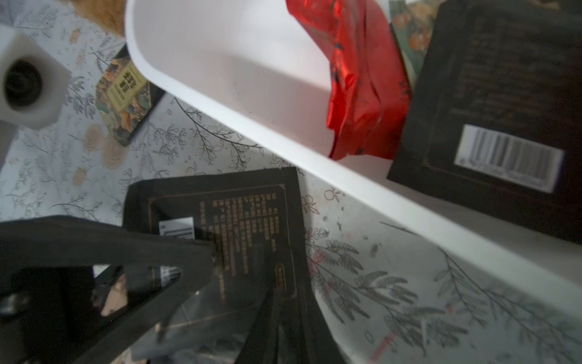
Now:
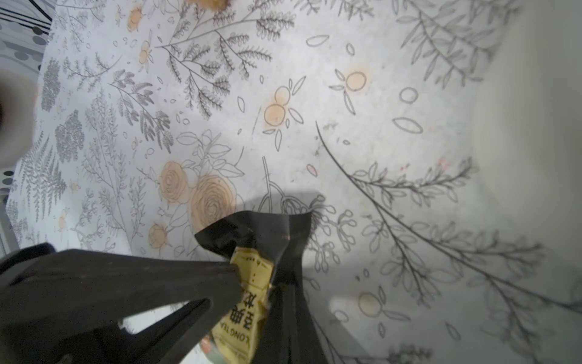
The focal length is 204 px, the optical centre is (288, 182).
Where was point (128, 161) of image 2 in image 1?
[61, 130]
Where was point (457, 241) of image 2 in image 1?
[222, 131]
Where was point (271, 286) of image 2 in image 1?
moved
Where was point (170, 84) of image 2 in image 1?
[96, 75]
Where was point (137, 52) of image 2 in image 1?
[75, 56]
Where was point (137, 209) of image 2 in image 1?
[66, 162]
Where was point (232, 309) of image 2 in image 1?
moved
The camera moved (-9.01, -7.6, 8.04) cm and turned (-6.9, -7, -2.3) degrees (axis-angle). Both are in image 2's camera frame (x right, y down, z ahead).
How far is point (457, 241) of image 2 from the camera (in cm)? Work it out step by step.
Same point in image 1: (222, 131)
Lens distortion: small
Corrected for the turn = (222, 131) rotated by (6.9, 7, 2.3) degrees = (249, 104)
Parallax in x = 249 - 457 = -208 px
Pixels from centre = 249 - 288 = -39 px
Depth = (focal length × move right - pixels from centre × move ahead) / parallax = (204 × (-9.01) - (-39) × 8.04) / (-208) = (-1838.04 - (-313.56)) / (-208) = -1524.48 / (-208) = 7.3 cm
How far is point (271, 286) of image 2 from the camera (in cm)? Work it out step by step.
Same point in image 1: it moved, so can't triangulate
Estimated depth ≈ 9.3 cm
